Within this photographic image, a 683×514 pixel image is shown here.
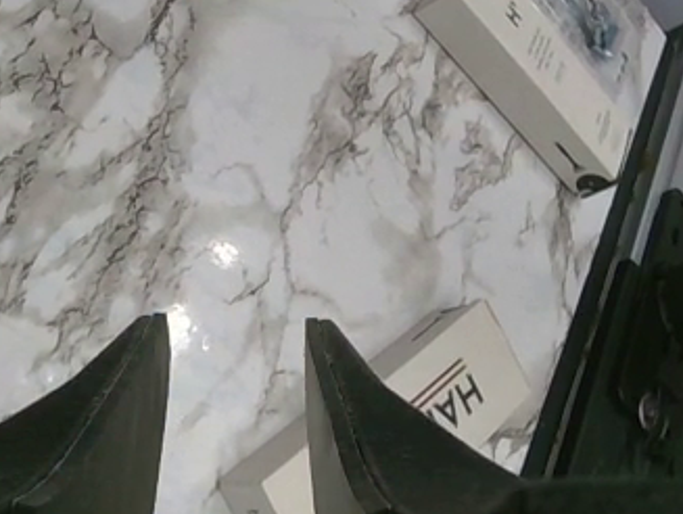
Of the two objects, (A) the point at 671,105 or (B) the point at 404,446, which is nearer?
(B) the point at 404,446

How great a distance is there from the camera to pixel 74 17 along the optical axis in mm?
349

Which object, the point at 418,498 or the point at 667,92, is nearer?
the point at 418,498

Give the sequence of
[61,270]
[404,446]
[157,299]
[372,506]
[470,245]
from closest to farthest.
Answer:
[372,506] → [404,446] → [61,270] → [157,299] → [470,245]

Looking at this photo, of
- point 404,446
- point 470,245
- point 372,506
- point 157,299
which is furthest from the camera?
point 470,245

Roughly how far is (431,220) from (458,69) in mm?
111

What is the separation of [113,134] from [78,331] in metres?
0.088

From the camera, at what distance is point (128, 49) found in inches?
14.32

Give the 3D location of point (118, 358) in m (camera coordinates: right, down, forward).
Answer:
(-0.033, 0.015, 0.118)

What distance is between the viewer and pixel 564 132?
0.524 meters

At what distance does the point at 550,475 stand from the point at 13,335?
32.2cm

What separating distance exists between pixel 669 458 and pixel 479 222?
20.9 cm

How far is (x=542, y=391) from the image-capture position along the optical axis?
494 millimetres

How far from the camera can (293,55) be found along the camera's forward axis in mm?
430

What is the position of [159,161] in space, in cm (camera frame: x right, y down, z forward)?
(-8.2, -4.3, 36.1)

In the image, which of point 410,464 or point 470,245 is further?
point 470,245

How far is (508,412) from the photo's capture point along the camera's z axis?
41.8 cm

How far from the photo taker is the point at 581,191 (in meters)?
0.555

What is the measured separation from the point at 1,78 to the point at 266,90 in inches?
5.35

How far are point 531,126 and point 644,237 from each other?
0.142m

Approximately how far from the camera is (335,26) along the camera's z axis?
0.455m

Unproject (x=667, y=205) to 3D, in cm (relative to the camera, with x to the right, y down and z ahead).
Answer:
(24.0, -3.9, 62.7)

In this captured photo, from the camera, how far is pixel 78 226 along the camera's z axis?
32.8 centimetres
